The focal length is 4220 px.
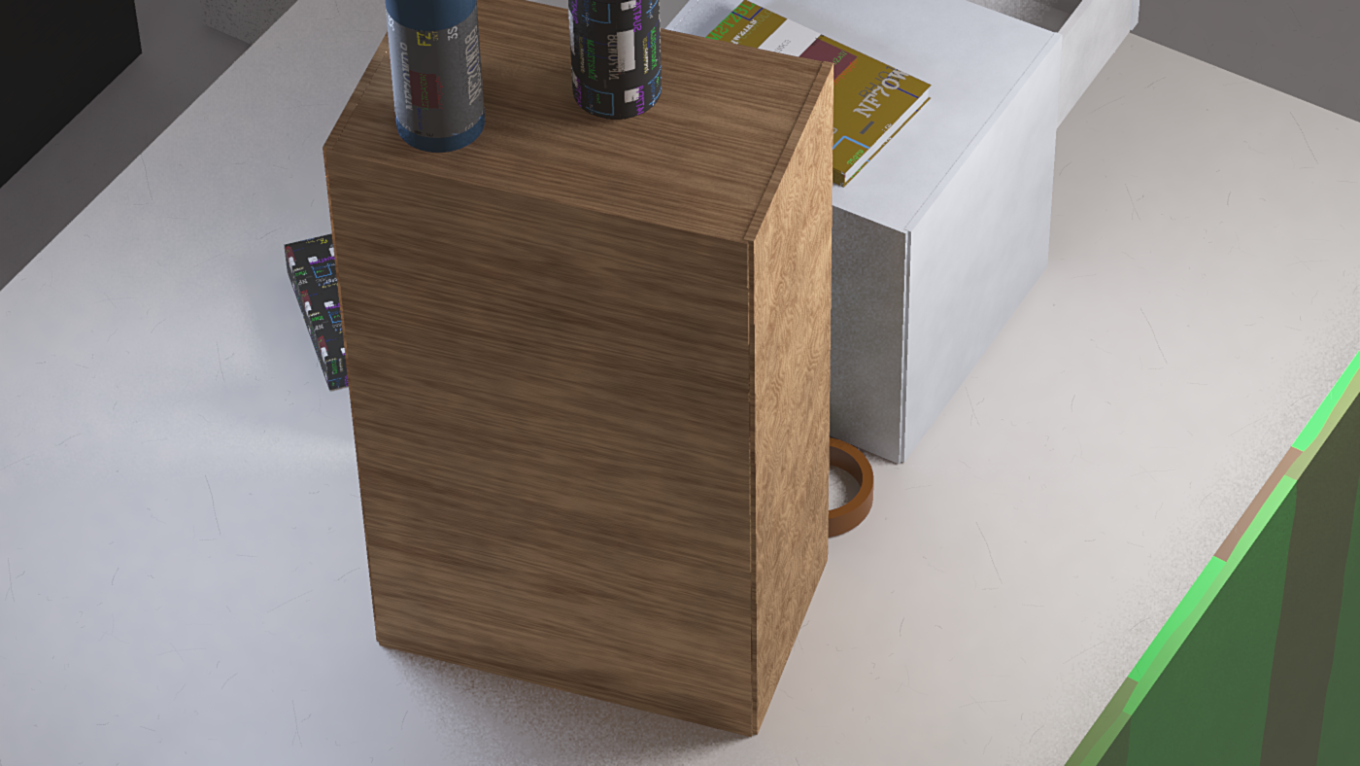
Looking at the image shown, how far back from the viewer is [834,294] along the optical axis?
3518mm

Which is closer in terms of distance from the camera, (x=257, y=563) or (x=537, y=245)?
(x=537, y=245)

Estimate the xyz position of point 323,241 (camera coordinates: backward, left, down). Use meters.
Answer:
(-3.770, 0.319, -0.126)

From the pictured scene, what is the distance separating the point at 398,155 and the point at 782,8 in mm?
624

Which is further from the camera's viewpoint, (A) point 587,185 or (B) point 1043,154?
(B) point 1043,154

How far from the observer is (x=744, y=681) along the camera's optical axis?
3.375 m

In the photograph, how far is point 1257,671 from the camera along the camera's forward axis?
3385 millimetres

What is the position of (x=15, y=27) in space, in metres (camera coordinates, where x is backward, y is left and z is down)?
(-4.859, 0.766, -0.409)

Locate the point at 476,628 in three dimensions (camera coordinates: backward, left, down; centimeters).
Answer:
(-343.8, 16.6, 20.0)

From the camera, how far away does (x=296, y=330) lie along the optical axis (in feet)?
12.299

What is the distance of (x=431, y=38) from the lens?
3.003m

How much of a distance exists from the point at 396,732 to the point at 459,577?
142 millimetres

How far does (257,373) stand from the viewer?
12.181 feet

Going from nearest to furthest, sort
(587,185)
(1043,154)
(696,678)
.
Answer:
(587,185), (696,678), (1043,154)

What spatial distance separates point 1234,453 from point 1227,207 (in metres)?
0.303

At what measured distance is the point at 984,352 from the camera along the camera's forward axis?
12.178ft

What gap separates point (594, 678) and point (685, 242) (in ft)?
1.749

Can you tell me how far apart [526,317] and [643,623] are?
1.099 feet

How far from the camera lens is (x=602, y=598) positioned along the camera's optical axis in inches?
132.14

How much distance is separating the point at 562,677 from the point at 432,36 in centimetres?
66.5

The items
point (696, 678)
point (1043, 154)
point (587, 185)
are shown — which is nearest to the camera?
point (587, 185)

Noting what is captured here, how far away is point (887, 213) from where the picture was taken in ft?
11.277

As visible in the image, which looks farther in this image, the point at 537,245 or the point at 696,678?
the point at 696,678
